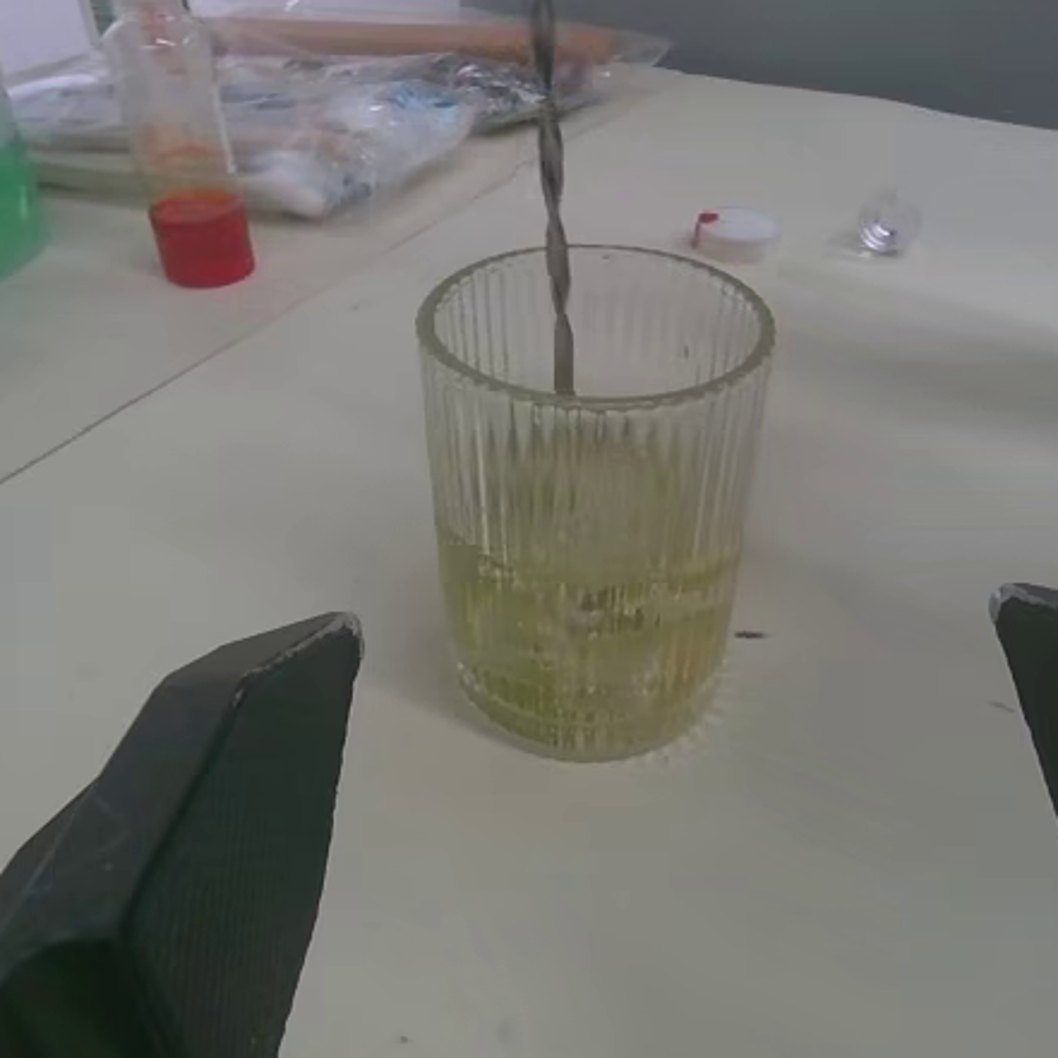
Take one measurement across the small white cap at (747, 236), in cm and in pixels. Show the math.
True size ~ 3.8 cm
Opposite edges: (694, 236), (778, 236)
Apparent size = 778 - 694 = 84 px
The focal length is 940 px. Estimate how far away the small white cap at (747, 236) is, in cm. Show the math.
Distance from the camera = focal length * true size / apparent size = 940 * 3.8 / 84 = 42.5 cm
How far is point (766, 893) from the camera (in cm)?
17.9
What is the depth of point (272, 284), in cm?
39.2
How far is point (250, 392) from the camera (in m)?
0.327
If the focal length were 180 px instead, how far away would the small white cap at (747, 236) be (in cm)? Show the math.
Distance from the camera = focal length * true size / apparent size = 180 * 3.8 / 84 = 8.1 cm
